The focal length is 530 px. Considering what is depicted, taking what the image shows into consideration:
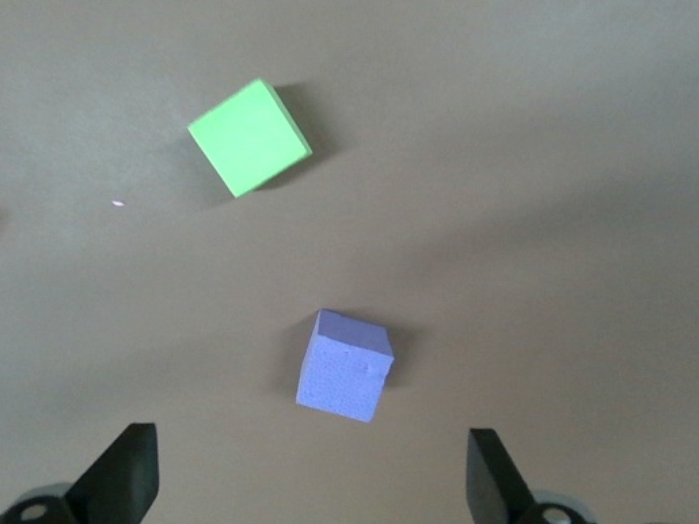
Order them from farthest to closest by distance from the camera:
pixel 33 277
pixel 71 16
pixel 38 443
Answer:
pixel 38 443 > pixel 33 277 > pixel 71 16

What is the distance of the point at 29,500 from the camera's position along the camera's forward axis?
4.19 inches

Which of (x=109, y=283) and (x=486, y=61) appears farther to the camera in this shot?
(x=109, y=283)

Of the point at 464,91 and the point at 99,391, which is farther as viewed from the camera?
the point at 99,391

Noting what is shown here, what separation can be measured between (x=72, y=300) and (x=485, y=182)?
1.194 feet

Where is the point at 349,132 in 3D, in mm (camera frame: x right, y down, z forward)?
(0, -103, 418)

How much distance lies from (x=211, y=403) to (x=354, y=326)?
0.154 metres

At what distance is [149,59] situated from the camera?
402mm

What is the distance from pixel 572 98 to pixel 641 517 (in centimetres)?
40.5

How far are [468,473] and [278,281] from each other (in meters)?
0.316

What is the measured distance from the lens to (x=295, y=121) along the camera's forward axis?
16.34 inches

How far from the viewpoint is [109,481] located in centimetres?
12.0

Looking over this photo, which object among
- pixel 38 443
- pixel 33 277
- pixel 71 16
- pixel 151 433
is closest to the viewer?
pixel 151 433

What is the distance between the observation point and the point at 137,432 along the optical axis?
0.142m

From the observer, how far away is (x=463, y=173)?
42.7cm

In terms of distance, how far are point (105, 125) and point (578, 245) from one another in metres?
0.400

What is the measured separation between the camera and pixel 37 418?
479 millimetres

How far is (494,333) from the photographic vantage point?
18.21 inches

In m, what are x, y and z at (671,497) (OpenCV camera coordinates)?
(0.309, 0.226, 0.505)

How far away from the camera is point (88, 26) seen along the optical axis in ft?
1.297

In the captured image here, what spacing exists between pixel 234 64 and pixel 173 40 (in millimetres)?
49

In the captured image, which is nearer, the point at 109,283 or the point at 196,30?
the point at 196,30

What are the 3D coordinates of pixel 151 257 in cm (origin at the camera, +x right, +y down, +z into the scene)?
(-16.7, -0.4, 44.2)
